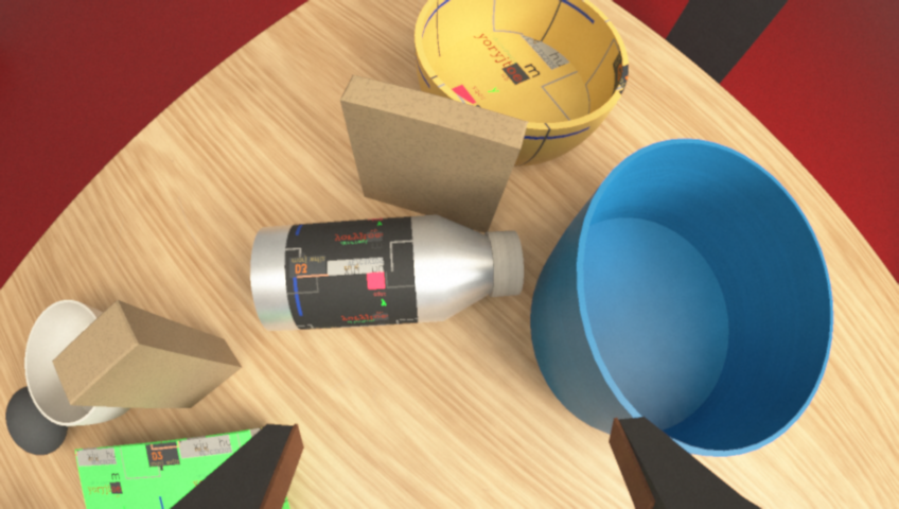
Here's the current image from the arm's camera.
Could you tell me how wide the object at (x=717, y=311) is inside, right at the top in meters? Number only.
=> 0.123
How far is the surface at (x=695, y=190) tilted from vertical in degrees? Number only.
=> 1
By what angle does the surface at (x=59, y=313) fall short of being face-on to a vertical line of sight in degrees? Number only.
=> 88
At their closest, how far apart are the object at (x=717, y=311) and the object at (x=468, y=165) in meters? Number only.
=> 0.031
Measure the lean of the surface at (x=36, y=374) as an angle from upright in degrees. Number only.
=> 1
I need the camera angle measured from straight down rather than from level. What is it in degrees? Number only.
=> 18
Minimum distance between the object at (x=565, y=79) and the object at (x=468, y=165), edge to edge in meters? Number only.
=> 0.022
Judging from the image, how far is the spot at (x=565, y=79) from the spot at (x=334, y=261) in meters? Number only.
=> 0.186
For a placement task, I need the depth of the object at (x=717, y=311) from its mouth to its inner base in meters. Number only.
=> 0.079
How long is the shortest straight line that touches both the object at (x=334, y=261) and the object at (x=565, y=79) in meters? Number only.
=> 0.042
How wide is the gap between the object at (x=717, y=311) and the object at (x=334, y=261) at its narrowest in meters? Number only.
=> 0.009
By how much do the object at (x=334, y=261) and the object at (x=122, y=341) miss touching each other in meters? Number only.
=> 0.026
